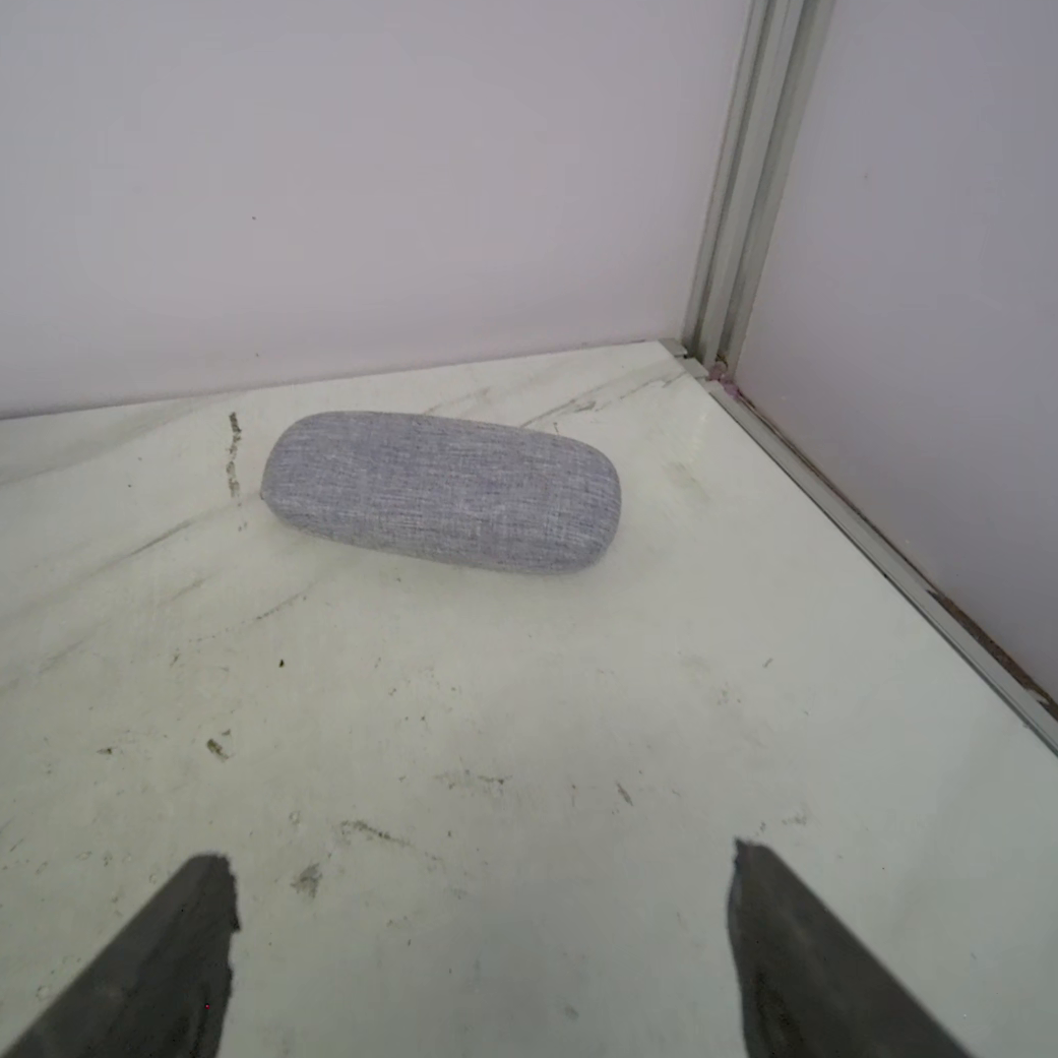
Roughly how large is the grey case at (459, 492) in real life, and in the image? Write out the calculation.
Physical size ≈ 15.6 cm
Edge pixels: (265, 466), (620, 514)
Apparent size = √((620 - 265)² + (514 - 466)²) = 358 px
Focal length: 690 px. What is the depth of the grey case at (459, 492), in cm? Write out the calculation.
Depth = focal length × physical size / apparent size = 690 × 15.6 / 358 = 30.1 cm
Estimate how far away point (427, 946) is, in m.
0.190
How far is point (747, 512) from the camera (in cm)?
33.2
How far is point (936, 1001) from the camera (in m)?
0.184
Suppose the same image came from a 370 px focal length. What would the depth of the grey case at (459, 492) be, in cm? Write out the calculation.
Depth = focal length × physical size / apparent size = 370 × 15.6 / 358 = 16.1 cm
